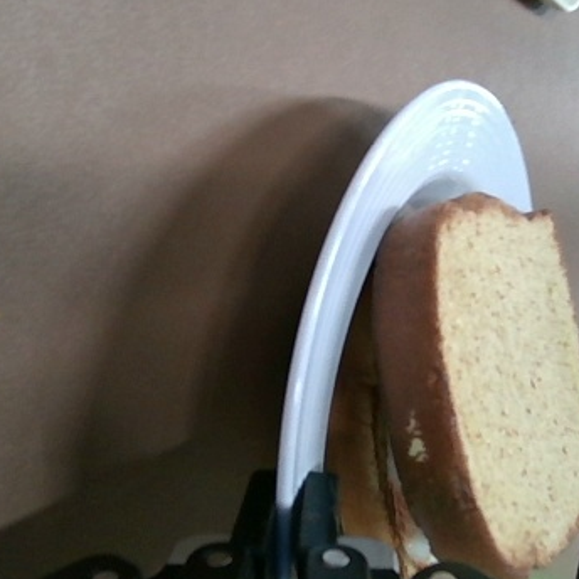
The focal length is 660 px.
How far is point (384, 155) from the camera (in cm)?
14.9
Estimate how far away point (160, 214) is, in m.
0.163
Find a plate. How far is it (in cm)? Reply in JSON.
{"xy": [450, 145], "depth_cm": 19.1}
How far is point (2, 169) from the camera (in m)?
0.129
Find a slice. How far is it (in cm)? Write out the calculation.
Location: (494, 431)
Edges: (442, 204), (527, 575)
Span in the image = √((527 - 442)² + (575 - 204)²) = 381 px
Physical span ≈ 9.7 cm
Depth = focal length · physical span / span in the image = 660 · 9.7 / 381 = 16.8 cm
